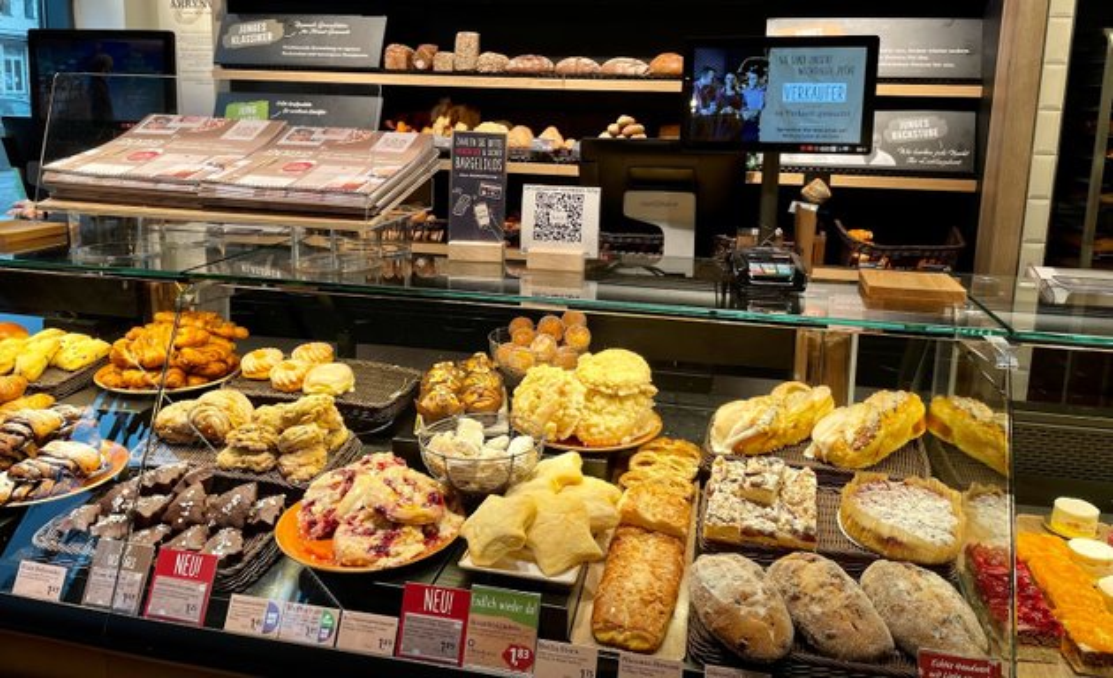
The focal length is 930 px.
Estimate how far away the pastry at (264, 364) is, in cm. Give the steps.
Endpoints: (240, 360), (283, 360)
Physical span: about 9.8 cm
Span in pixels = 283 - 240 = 43 px
Depth = focal length * physical span / span in pixels = 930 * 9.8 / 43 = 212.0 cm
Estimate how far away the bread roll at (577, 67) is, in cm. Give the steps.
Endpoints: (554, 66), (600, 66)
Physical span: about 23.8 cm
Span in pixels = 600 - 554 = 46 px
Depth = focal length * physical span / span in pixels = 930 * 23.8 / 46 = 481.2 cm
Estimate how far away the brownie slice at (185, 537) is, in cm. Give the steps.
Endpoints: (163, 544), (204, 543)
Physical span: about 7.0 cm
Span in pixels = sqrt((204 - 163)^2 + (544 - 543)^2) = 41 px
Depth = focal length * physical span / span in pixels = 930 * 7.0 / 41 = 158.8 cm
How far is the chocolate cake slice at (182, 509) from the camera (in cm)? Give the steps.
Endpoints: (185, 488), (184, 529)
Physical span: about 7.2 cm
Span in pixels = sqrt((185 - 184)^2 + (529 - 488)^2) = 41 px
Depth = focal length * physical span / span in pixels = 930 * 7.2 / 41 = 163.3 cm
